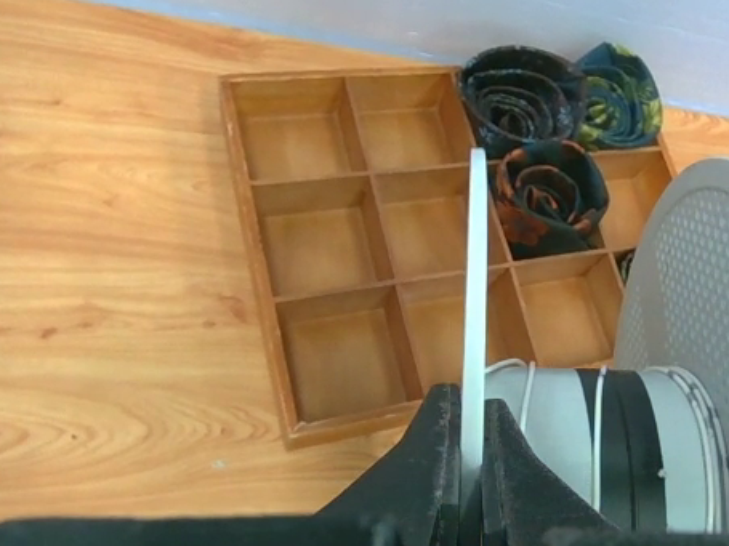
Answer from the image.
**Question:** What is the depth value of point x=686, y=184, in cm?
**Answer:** 18.2 cm

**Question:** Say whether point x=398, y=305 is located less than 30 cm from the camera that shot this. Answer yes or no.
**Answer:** no

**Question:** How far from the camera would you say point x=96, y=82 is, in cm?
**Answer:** 55.1 cm

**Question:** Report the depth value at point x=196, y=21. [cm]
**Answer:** 59.0 cm

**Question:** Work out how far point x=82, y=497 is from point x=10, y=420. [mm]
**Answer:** 64 mm

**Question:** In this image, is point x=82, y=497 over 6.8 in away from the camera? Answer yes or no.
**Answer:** yes

